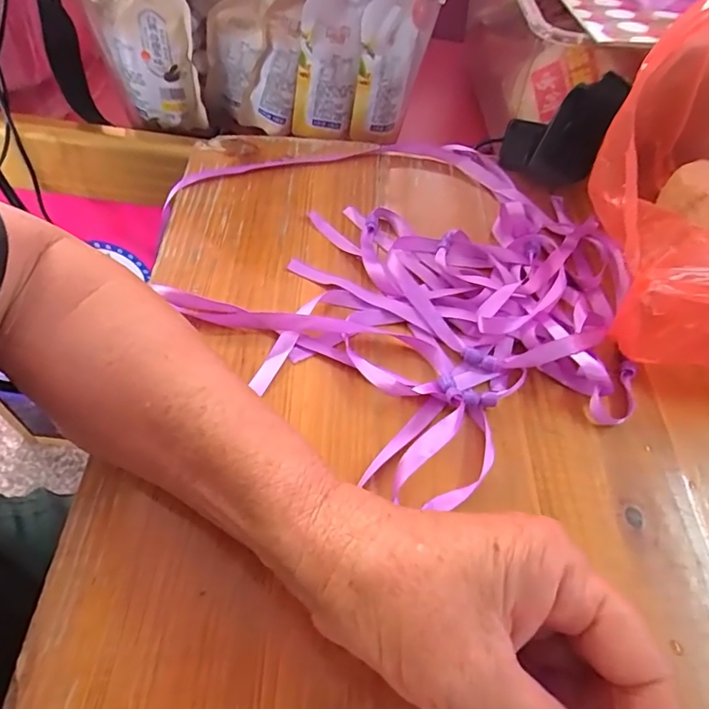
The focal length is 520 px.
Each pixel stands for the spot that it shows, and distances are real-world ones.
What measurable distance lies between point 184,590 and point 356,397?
124mm

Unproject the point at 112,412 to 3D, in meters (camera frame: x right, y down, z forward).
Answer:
(-0.102, 0.024, 0.218)

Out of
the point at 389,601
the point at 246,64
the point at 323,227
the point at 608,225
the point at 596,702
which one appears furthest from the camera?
the point at 246,64

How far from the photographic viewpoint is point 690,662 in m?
0.219

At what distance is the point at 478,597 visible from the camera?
14.5cm

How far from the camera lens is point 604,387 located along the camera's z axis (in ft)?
0.910

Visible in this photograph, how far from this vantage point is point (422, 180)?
16.70 inches

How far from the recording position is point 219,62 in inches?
17.39

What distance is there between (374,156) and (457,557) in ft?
1.090

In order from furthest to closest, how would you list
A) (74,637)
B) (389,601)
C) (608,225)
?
(608,225)
(74,637)
(389,601)

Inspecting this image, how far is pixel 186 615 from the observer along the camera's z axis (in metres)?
0.217

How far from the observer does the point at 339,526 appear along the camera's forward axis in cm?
16.7

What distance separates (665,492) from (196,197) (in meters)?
0.344

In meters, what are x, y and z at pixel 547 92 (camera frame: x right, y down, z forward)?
(0.162, -0.219, 0.432)

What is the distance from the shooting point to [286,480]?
0.180 metres

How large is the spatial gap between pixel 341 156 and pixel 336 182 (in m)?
0.033

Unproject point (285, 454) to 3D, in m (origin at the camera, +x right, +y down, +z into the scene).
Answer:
(-0.025, 0.037, 0.189)

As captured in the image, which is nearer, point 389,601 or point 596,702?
point 389,601

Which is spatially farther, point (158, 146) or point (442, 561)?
point (158, 146)

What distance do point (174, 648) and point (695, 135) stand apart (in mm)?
467

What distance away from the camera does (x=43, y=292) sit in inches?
9.13

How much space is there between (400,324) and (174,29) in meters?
0.305

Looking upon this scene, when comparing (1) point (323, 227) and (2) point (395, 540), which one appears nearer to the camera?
(2) point (395, 540)
